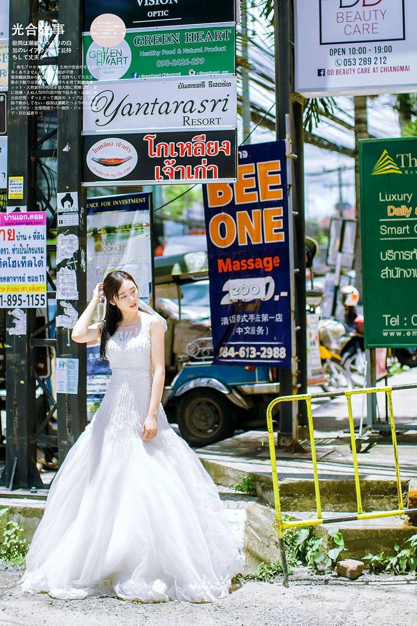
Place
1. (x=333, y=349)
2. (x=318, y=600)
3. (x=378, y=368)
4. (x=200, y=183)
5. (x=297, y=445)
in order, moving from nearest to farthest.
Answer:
(x=318, y=600), (x=200, y=183), (x=297, y=445), (x=378, y=368), (x=333, y=349)

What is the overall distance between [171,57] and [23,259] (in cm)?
224

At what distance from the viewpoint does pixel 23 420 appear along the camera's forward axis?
666cm

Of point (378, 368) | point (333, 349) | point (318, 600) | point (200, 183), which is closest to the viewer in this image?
point (318, 600)

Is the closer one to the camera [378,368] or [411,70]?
[411,70]

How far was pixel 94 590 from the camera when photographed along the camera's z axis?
15.6 feet

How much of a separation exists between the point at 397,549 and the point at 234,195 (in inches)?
159

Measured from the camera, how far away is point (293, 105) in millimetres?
7895

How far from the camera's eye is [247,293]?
25.6ft

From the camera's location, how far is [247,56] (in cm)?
1125

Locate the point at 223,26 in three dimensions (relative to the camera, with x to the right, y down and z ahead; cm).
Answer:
(13, -250, 635)

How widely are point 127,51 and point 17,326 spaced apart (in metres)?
2.68

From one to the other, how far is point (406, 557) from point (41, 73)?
5122 mm

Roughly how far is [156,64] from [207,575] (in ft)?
14.3

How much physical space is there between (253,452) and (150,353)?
2843 millimetres

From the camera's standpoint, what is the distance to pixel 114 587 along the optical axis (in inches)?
185

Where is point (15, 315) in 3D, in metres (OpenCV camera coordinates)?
(-1.77, 0.03, 6.64)

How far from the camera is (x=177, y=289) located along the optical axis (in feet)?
32.6

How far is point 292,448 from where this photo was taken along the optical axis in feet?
24.5

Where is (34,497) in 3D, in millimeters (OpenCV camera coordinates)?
(-1530, 1621, 6383)

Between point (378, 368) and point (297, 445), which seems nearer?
point (297, 445)

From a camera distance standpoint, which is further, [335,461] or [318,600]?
[335,461]

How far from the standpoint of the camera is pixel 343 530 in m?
5.41
